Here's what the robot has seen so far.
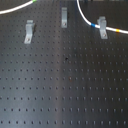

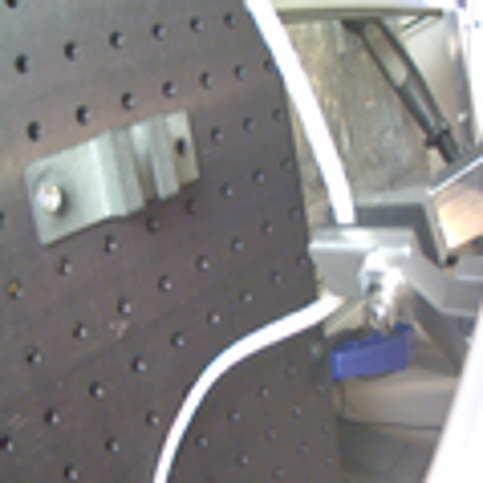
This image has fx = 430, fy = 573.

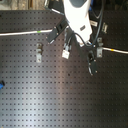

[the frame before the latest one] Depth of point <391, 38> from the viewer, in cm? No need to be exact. 48
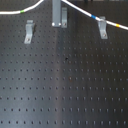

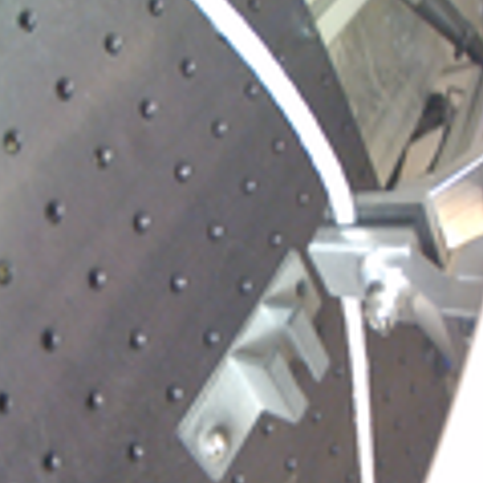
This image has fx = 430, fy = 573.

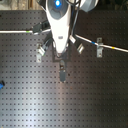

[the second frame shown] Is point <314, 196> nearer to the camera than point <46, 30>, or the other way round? point <46, 30>
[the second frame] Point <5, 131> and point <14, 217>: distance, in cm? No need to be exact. 3
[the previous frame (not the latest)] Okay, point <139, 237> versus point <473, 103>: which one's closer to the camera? point <139, 237>
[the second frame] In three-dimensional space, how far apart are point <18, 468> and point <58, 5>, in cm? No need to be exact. 17
